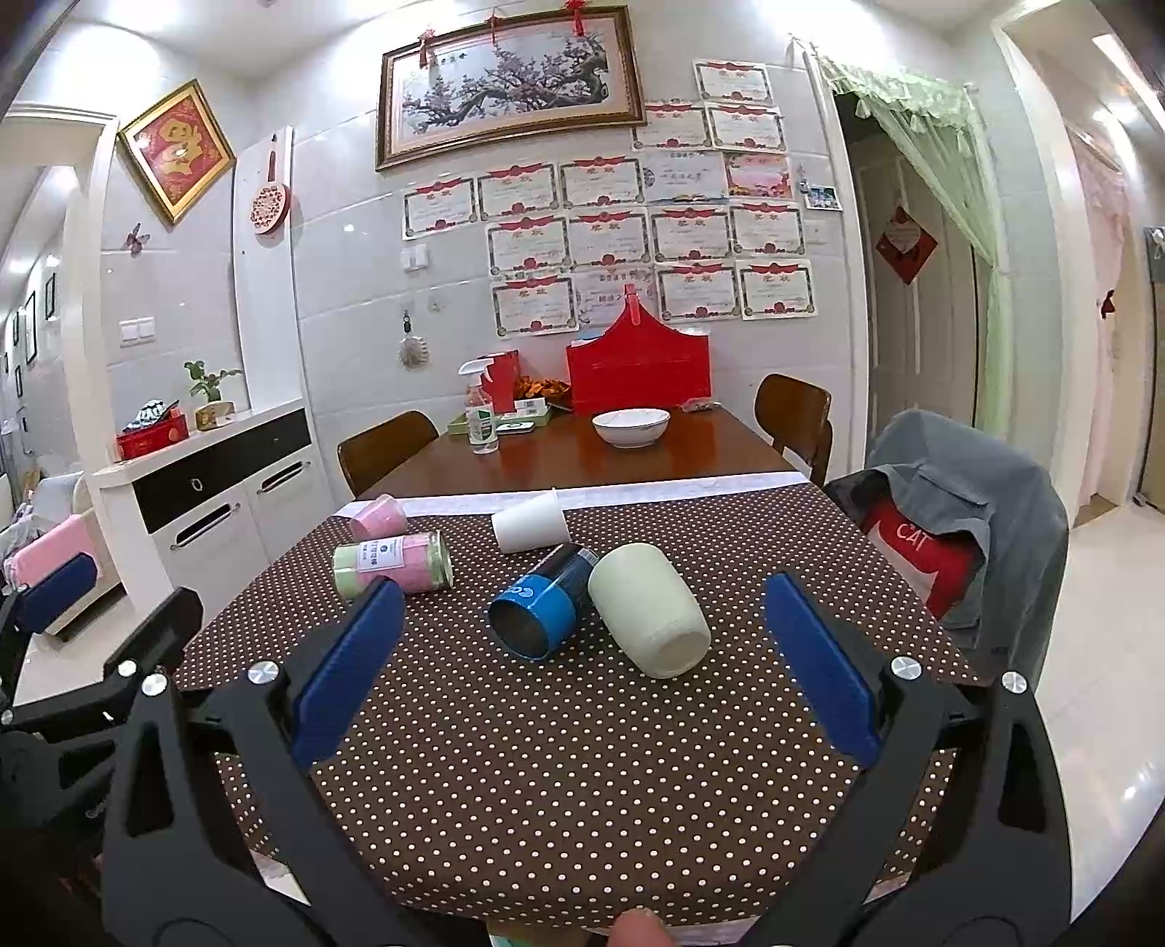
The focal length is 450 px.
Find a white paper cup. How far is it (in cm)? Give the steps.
Pixel: (531, 523)
Endpoints: (495, 535), (563, 514)
Apparent span = sqrt((563 - 495)^2 + (535 - 514)^2) = 71 px
Actual span: about 8.8 cm
Distance = focal length * actual span / apparent span = 450 * 8.8 / 71 = 55.8 cm
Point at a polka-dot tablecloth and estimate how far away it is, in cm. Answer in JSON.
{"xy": [582, 764], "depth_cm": 25.3}
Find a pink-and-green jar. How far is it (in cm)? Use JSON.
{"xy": [395, 563], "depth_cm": 44.7}
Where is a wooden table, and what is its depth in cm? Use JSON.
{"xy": [656, 456], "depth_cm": 87.5}
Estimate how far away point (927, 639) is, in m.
0.286
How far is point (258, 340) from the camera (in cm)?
147.3
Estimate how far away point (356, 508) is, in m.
0.758
